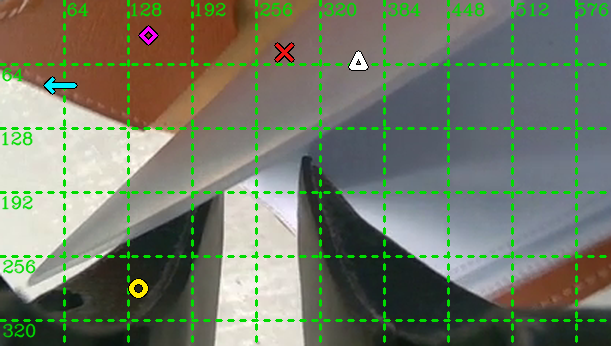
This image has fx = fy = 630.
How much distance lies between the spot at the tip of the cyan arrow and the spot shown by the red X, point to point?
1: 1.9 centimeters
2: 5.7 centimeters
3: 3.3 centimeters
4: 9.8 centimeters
2
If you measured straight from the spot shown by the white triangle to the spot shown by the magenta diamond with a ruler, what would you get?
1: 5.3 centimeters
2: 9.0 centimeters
1
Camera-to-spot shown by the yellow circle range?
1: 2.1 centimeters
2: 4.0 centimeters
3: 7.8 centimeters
3
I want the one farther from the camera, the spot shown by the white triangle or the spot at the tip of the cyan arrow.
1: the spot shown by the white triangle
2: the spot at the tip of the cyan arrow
2
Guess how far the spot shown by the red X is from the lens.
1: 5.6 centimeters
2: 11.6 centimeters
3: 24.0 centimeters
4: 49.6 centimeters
2
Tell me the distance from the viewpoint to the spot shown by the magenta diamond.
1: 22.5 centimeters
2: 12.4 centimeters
2
